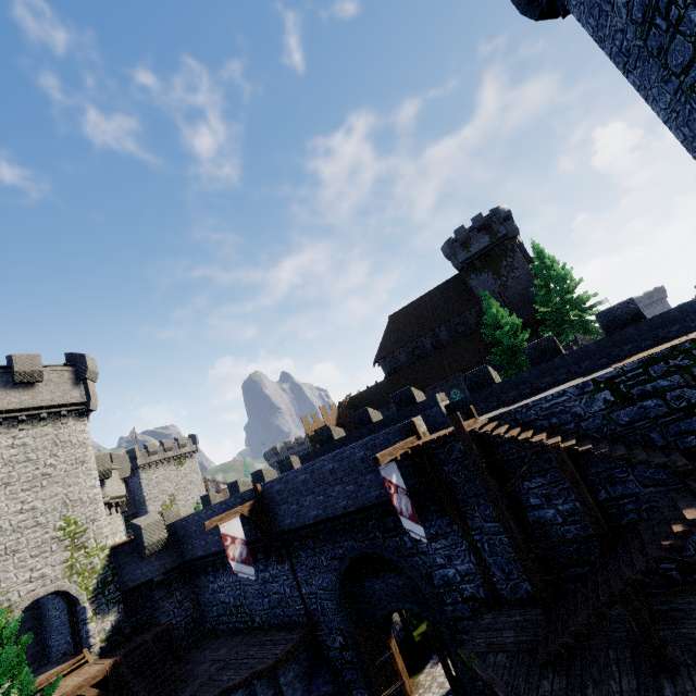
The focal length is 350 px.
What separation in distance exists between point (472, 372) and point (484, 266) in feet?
87.5

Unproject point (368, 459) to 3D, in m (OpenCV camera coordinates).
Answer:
(0.87, 4.80, 14.98)

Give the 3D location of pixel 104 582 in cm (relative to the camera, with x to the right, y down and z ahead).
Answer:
(-1409, 1358, 2017)

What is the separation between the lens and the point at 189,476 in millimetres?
58969

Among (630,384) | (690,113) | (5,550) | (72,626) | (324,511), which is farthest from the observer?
(72,626)

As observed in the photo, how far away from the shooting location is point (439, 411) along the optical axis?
55.6 ft

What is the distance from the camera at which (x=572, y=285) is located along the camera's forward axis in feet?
98.0

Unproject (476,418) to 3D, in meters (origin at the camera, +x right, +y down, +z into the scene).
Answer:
(4.75, 2.59, 12.83)

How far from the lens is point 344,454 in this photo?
15.7 m

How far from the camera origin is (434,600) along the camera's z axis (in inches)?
536

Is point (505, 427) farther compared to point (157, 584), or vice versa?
point (157, 584)

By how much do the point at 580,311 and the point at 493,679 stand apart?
28.7 m

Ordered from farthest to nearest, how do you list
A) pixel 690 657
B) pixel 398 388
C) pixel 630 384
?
pixel 398 388
pixel 630 384
pixel 690 657

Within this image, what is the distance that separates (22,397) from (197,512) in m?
12.5

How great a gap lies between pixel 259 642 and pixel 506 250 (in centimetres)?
3932

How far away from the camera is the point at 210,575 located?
21719mm

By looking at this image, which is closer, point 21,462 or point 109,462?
point 21,462

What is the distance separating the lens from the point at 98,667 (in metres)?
16.9

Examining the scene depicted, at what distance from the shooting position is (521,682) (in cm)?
883

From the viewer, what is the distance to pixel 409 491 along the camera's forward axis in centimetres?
1388

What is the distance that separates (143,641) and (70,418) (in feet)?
45.1

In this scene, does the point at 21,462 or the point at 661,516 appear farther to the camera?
the point at 21,462

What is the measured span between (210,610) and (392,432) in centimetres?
1812
